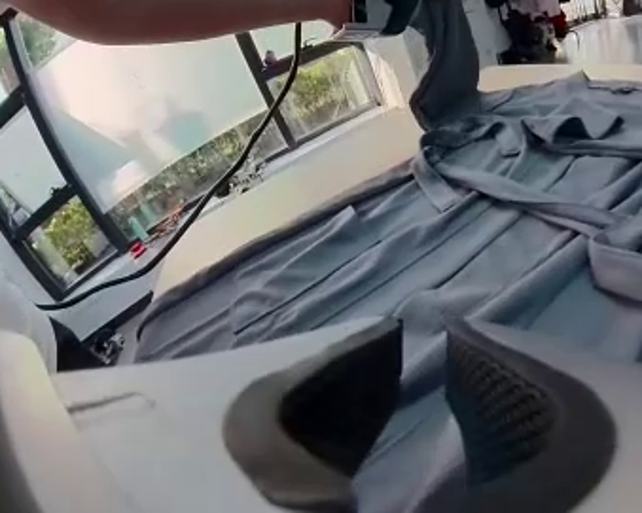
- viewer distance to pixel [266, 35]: 191.1 cm.
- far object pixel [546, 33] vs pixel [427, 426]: Pixel [546, 33].
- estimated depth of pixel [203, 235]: 56.8 cm.
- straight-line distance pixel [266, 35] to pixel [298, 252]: 235.8 cm.
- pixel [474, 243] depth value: 21.5 cm.
